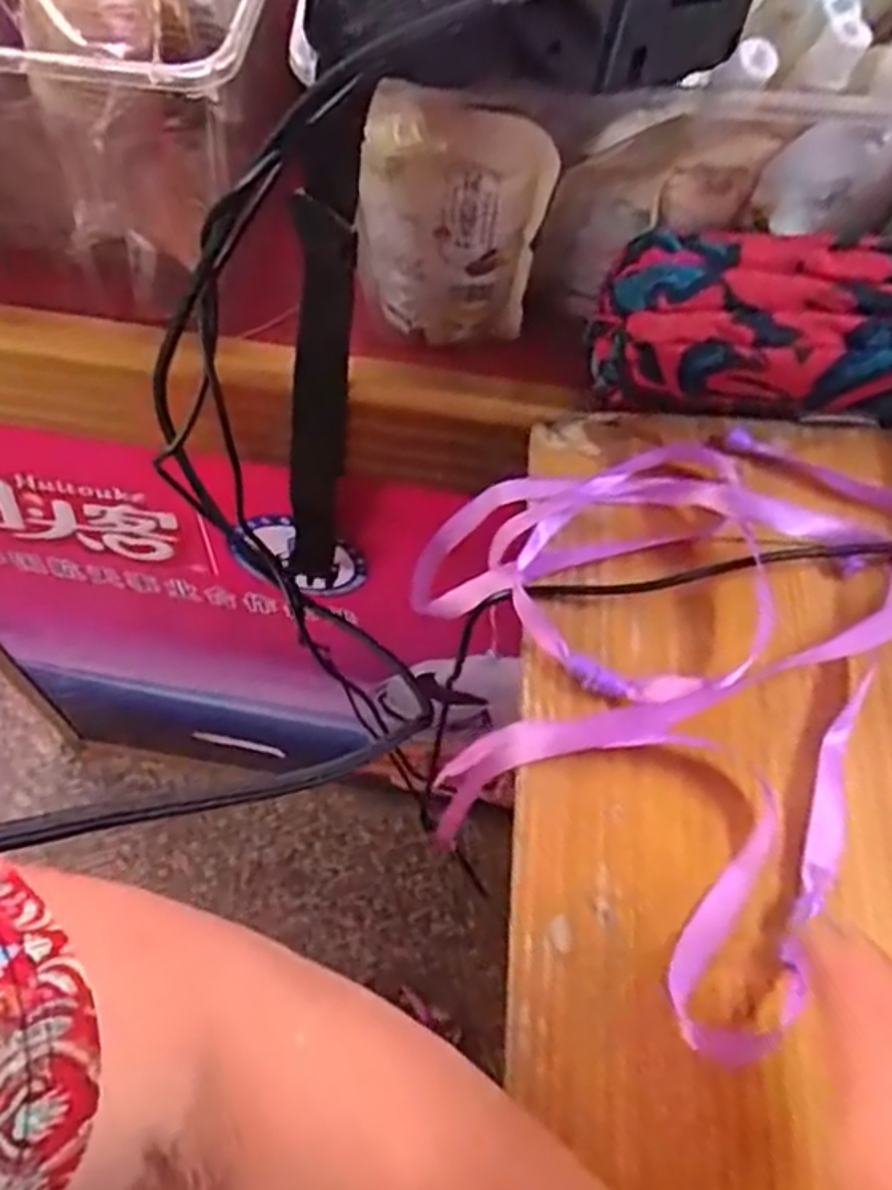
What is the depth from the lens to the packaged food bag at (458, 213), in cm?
37.6
